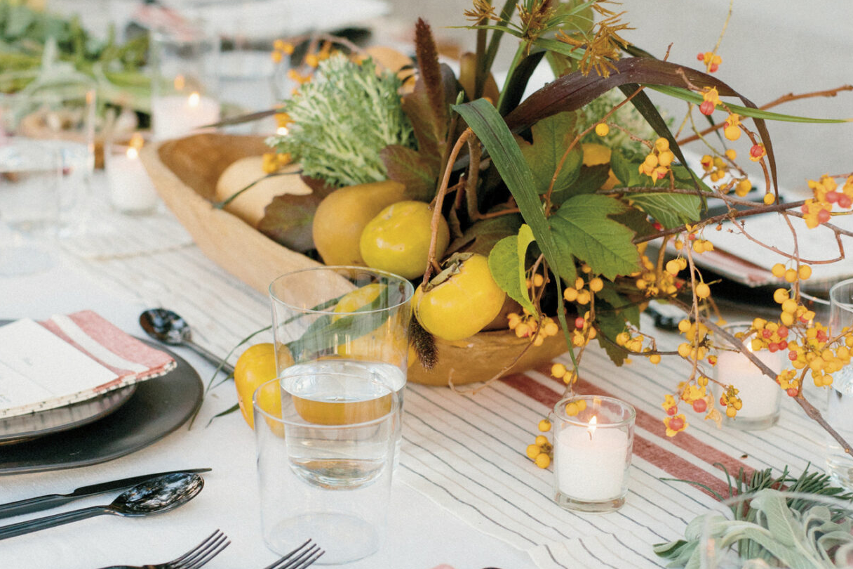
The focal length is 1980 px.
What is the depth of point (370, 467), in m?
1.123
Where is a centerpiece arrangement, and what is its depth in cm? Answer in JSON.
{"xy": [548, 192], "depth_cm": 127.4}
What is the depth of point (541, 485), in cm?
125.0
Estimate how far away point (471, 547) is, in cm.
116.7
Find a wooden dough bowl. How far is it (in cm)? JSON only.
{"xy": [273, 260], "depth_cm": 145.5}
